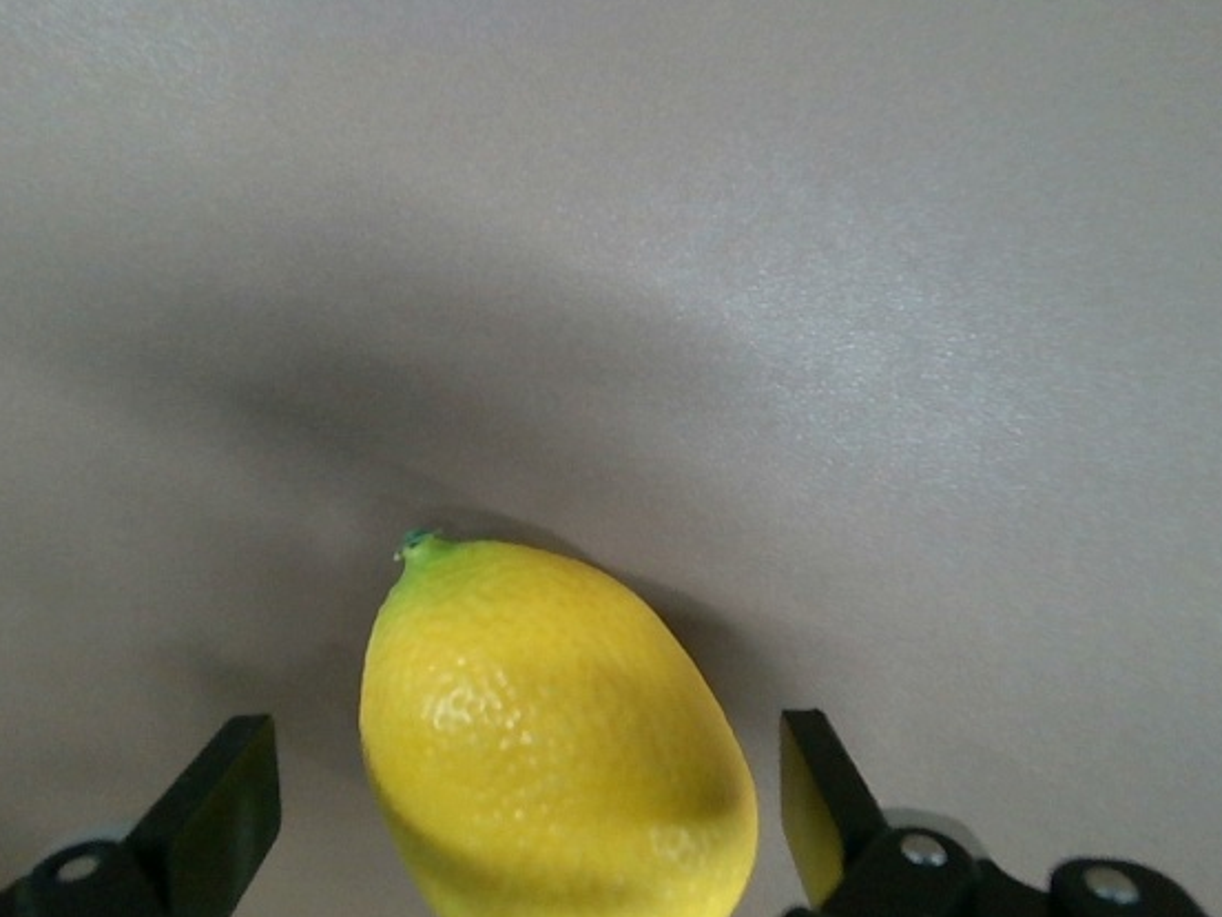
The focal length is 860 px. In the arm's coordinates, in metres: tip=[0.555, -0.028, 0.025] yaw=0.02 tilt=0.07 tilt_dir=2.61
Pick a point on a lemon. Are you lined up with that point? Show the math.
Lemon: at (552, 756)
Going straight down, the gripper lands at: (531, 725)
Gap right in the picture ≈ 0.007 m
Gap up in the picture ≈ 0.007 m (measured parallel to the ground, though from here the point appears below the landing spot)
Picture right, in the arm's axes = (cos(yaw), sin(yaw)) = (cos(0.02), sin(0.02)) = (1.000, 0.020)
Picture up, in the arm's axes = (-sin(yaw), cos(yaw)) = (-0.020, 1.000)
Move = gap right · picture right + gap up · picture up = 0.007 · (1.000, 0.020) + 0.007 · (-0.020, 1.000) = (0.007, 0.007) m
Target = tip + move = (0.555, -0.028) + (0.007, 0.007) = (0.562, -0.021) m
Length of the move = √(0.007² + 0.007²) = 0.010 m
Lined up (within 0.02 m)? 0.010 < 0.02, so yes
